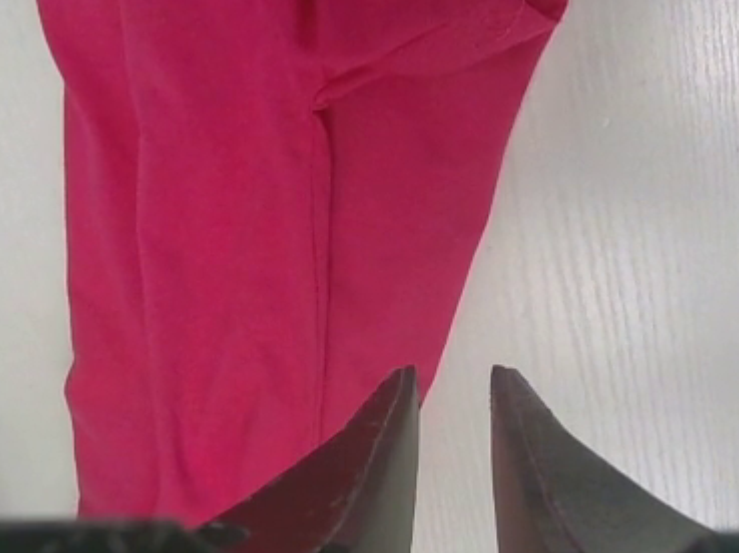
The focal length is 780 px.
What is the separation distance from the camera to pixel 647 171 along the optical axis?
259 millimetres

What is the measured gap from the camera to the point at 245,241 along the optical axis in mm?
294

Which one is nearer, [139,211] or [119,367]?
[139,211]

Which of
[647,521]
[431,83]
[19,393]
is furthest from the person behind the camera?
[19,393]

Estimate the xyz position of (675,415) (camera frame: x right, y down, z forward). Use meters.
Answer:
(0.120, 0.054, 0.293)

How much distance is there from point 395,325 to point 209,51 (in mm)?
116

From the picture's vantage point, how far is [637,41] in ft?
0.797

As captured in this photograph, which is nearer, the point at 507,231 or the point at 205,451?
the point at 507,231

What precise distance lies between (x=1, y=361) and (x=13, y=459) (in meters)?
0.060

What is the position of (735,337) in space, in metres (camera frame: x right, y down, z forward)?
(0.134, 0.022, 0.273)

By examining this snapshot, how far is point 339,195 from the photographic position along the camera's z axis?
28.0cm

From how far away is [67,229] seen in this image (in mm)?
333

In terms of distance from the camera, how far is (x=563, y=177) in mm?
268

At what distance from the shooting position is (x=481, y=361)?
12.16 inches

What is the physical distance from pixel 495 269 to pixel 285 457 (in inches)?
4.92

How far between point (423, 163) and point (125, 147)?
114mm

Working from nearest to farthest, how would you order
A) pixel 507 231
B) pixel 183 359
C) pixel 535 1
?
pixel 535 1
pixel 507 231
pixel 183 359

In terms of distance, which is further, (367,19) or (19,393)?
(19,393)

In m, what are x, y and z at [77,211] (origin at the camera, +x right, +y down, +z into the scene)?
(-0.115, -0.026, 0.325)

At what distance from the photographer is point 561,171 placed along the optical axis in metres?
0.268

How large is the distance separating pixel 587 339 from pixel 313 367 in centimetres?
10.7

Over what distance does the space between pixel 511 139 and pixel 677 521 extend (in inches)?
8.03

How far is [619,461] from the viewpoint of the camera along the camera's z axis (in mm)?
309
